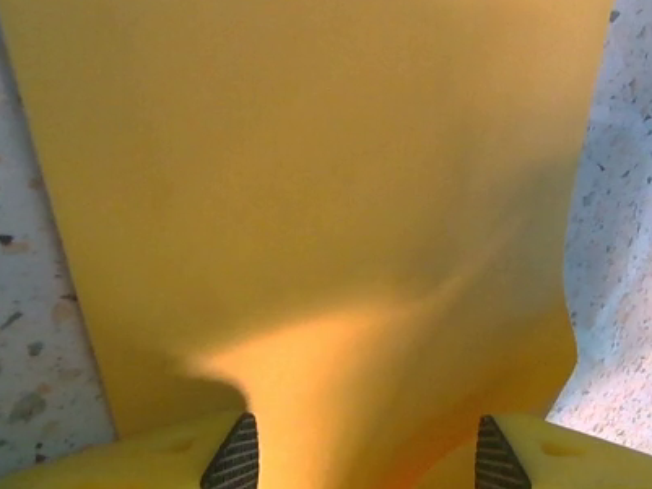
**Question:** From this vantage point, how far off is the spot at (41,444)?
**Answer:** About 7.5 cm from the camera.

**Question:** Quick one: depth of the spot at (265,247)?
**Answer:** Approximately 8.3 cm.

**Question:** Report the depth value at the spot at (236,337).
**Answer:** 8.6 cm, roughly.

